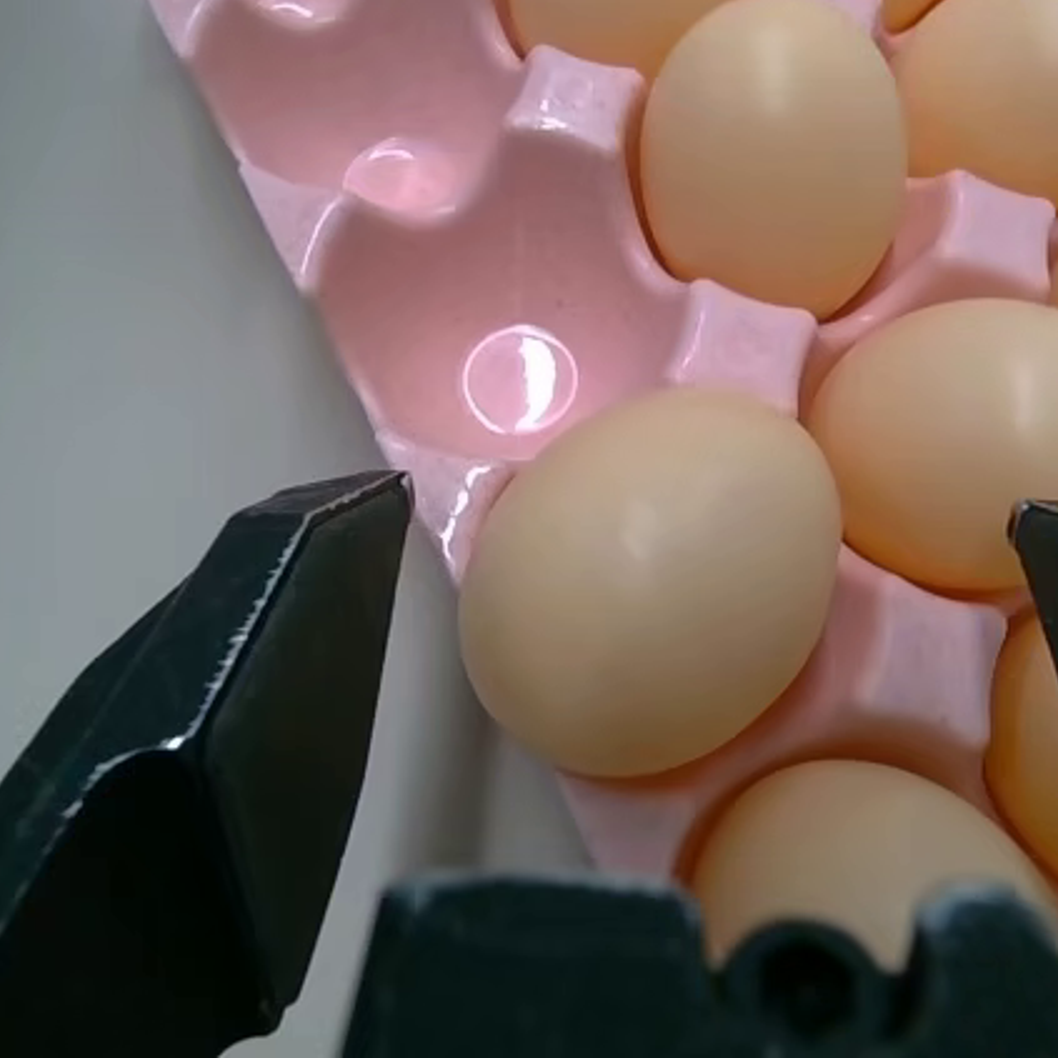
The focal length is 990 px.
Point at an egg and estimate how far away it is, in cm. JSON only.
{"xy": [774, 126], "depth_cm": 13.4}
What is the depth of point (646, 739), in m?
0.104
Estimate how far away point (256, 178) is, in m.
0.136
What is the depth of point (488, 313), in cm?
15.7
